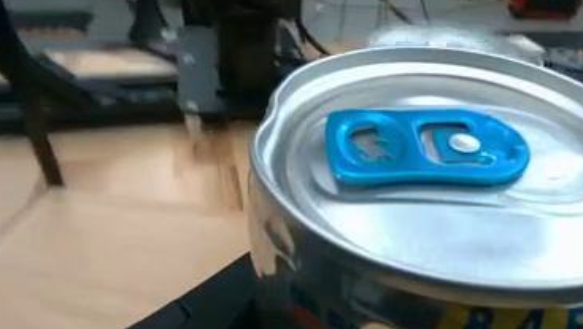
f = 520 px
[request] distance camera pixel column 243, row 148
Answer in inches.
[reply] 17
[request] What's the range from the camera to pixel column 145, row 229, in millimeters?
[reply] 286
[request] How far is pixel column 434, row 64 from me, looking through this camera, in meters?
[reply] 0.08
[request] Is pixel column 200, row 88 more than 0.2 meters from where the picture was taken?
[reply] Yes.
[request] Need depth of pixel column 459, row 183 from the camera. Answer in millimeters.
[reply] 63
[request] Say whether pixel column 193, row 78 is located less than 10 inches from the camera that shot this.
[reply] No.
